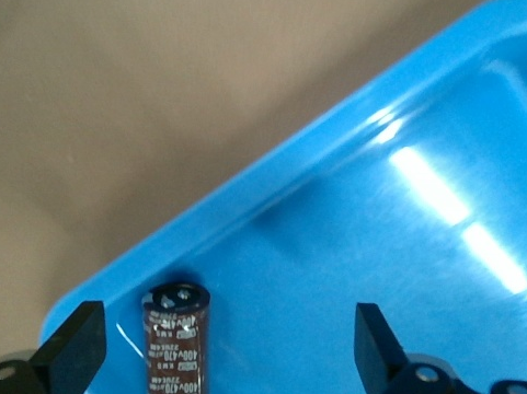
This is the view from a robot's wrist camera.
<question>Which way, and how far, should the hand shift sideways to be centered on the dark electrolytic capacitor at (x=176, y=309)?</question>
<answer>It comes to 2 cm left.</answer>
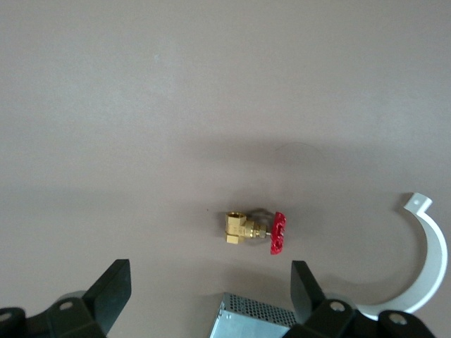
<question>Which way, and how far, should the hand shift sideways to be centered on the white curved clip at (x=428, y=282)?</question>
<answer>It comes to 28 cm right.</answer>
